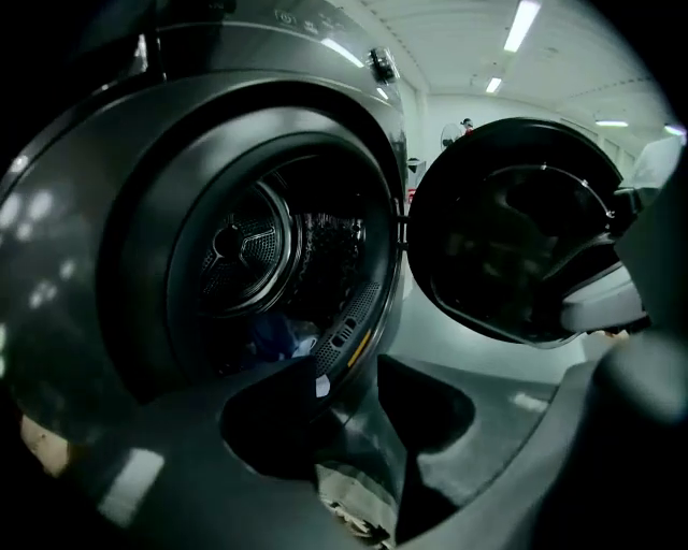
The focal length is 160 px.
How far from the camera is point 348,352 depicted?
0.334m

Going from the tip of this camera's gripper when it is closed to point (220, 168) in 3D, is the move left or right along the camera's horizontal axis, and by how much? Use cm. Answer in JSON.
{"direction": "left", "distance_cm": 7.6}

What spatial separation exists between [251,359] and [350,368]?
24.2 cm

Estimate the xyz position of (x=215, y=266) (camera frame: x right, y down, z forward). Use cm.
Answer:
(-43.6, -3.5, 45.4)

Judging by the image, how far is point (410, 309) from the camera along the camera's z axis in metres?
0.743

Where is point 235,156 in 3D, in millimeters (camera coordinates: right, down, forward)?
(-62, -69, 68)

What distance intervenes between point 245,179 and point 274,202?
56.5cm

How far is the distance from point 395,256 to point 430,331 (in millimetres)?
471

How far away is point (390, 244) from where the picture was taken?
35.9 cm

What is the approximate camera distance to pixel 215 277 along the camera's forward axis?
462mm

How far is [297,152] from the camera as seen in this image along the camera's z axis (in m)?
0.103

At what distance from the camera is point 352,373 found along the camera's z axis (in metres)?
0.330

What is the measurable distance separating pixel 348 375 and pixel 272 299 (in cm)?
43.7

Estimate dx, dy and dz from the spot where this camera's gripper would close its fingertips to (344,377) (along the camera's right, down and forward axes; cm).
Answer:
(-1.2, 16.1, 20.4)

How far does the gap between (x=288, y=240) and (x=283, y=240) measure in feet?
0.071

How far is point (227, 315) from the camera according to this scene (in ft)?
1.607

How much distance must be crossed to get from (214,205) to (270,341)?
1.191 ft

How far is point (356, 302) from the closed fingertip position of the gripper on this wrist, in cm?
27.6

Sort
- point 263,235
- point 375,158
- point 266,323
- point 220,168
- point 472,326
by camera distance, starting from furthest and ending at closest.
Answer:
point 263,235
point 266,323
point 472,326
point 375,158
point 220,168

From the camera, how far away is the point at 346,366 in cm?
32.5

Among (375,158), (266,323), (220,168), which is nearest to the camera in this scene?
(220,168)

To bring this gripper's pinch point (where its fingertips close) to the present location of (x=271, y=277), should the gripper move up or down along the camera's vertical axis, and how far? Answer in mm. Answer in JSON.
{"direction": "up", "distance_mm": 53}

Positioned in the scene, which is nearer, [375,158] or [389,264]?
[375,158]

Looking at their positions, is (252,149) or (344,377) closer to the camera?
(252,149)

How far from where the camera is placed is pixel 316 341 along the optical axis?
33.2 cm

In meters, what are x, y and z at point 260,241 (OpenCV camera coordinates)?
(-0.325, -0.138, 0.565)
